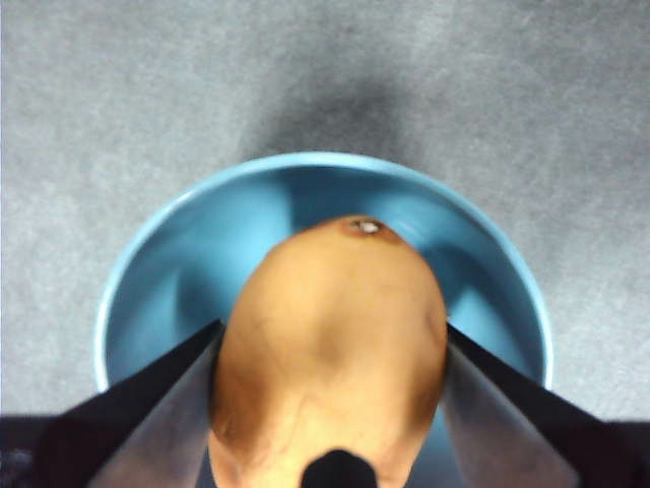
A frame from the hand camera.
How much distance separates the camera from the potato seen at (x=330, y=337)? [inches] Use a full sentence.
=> In this image, the depth of the potato seen at (x=330, y=337) is roughly 3.5 in.
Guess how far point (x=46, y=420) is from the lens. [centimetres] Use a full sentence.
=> The estimated depth of point (x=46, y=420) from the camera is 5.7 cm.
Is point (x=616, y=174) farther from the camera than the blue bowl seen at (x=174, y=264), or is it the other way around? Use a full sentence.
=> Between the blue bowl seen at (x=174, y=264) and point (x=616, y=174), the one that lies farther from the camera is point (x=616, y=174).
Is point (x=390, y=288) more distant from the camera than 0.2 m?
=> No
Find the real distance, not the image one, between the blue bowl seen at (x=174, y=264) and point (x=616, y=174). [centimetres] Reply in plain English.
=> Straight-line distance, the blue bowl seen at (x=174, y=264) to point (x=616, y=174): 14.9 cm.
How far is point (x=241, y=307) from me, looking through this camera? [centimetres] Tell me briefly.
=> Point (x=241, y=307) lies at roughly 10.2 cm from the camera.
